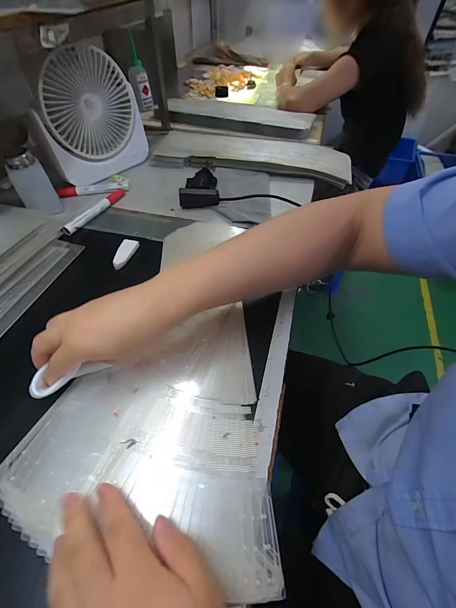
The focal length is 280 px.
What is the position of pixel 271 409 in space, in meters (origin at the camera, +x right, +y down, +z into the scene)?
(0.044, 0.106, 0.283)

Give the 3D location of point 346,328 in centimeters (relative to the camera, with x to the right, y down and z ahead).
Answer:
(56.6, 11.6, 133.6)

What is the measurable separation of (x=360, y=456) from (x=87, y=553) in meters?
0.364

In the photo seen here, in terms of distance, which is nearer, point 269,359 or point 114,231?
point 269,359

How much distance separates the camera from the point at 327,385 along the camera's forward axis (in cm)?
52.2

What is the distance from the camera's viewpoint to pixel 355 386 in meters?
0.515

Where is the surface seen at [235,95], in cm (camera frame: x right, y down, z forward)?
(2.9, -78.5, 105.3)

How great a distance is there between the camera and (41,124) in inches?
18.28

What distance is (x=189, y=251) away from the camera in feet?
1.435

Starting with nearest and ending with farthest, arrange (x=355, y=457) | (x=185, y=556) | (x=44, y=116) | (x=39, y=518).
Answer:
(x=185, y=556), (x=39, y=518), (x=355, y=457), (x=44, y=116)

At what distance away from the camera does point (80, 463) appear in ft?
0.821

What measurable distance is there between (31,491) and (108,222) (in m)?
0.396

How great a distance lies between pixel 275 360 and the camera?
31.8cm

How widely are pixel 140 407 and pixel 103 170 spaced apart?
0.507m

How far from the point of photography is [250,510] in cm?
23.0

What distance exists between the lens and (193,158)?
0.614 meters

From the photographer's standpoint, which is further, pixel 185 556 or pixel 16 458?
pixel 16 458

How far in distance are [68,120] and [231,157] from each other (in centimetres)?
30.3

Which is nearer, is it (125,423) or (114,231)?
(125,423)

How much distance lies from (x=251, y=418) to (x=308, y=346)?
3.488ft

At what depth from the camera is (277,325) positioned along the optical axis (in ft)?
1.155

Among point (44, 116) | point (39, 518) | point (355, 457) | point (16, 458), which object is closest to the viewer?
point (39, 518)

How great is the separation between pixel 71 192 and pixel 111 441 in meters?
0.481
